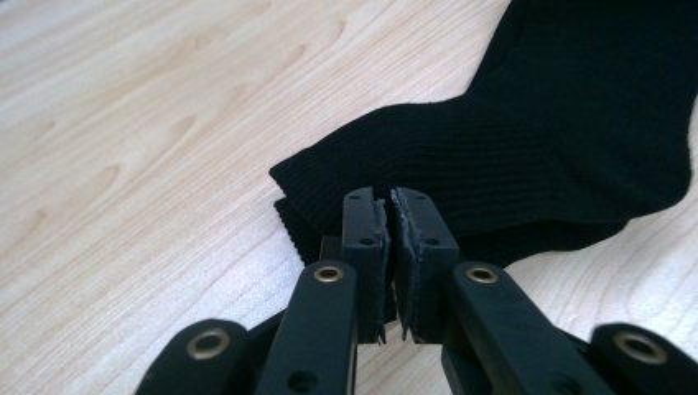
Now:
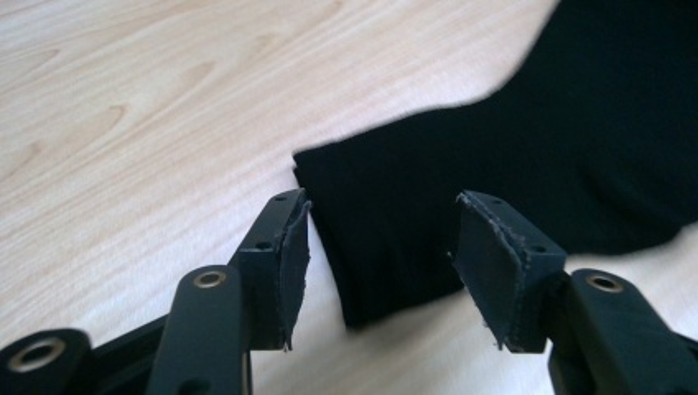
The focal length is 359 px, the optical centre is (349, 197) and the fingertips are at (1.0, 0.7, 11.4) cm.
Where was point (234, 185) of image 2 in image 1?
[223, 225]
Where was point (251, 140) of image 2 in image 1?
[234, 182]
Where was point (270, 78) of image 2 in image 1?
[247, 123]
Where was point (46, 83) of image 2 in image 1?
[46, 153]
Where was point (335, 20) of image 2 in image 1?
[301, 63]
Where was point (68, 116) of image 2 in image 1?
[68, 181]
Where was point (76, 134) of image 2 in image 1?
[77, 196]
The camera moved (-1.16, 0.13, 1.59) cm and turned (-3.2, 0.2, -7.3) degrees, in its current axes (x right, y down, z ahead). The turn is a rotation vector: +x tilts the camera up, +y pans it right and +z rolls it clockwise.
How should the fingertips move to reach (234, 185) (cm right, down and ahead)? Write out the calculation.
In image 1: (223, 225)
Lens distortion: small
Corrected for the turn = (223, 225) rotated by (3.2, -0.2, 7.3) degrees = (221, 189)
Shift in x = 221 - 234 = -13 px
Pixels from centre = 221 - 349 = -128 px
Depth = (focal length * move right - pixels from centre * move ahead) / shift = (359 * (-1.16) - (-128) * 1.59) / (-13) = (-416.44 - (-203.52)) / (-13) = -212.92 / (-13) = 16.4 cm
Right of the camera = (x - centre x) * depth / focal length = (234 - 349) * 16.4 / 359 = -5.3 cm
Down from the camera = (y - centre y) * depth / focal length = (185 - 197) * 16.4 / 359 = -0.5 cm
From the fingertips = (right, down, depth) - fingertips = (-5.3, -0.5, 16.4) - (1.0, 0.7, 11.4) = (-6.3, -1.2, 5.0) cm
Is that point where the fingertips would close? no
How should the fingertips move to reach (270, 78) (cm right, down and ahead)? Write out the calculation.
In image 1: (247, 123)
Lens distortion: small
Corrected for the turn = (247, 123) rotated by (3.2, -0.2, 7.3) degrees = (256, 89)
Shift in x = 256 - 270 = -14 px
Pixels from centre = 256 - 349 = -93 px
Depth = (focal length * move right - pixels from centre * move ahead) / shift = (359 * (-1.16) - (-93) * 1.59) / (-14) = (-416.44 - (-147.87)) / (-14) = -268.57 / (-14) = 19.2 cm
Right of the camera = (x - centre x) * depth / focal length = (270 - 349) * 19.2 / 359 = -4.2 cm
Down from the camera = (y - centre y) * depth / focal length = (78 - 197) * 19.2 / 359 = -6.4 cm
From the fingertips = (right, down, depth) - fingertips = (-4.2, -6.4, 19.2) - (1.0, 0.7, 11.4) = (-5.2, -7.1, 7.8) cm
Is that point where the fingertips would close? no
